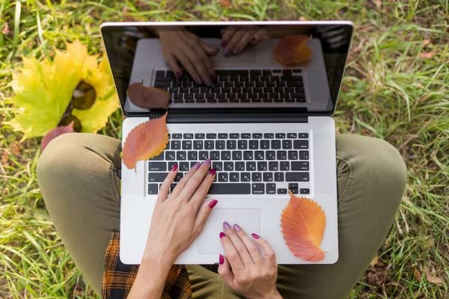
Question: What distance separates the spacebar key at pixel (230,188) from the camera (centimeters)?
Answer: Close to 106.6 centimetres.

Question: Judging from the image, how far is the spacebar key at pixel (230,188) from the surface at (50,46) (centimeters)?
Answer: Around 55.1 centimetres.

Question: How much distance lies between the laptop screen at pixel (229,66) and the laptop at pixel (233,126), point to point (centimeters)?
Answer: approx 10.9 centimetres

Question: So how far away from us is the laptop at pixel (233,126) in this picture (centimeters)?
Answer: The depth is 107.4 centimetres.

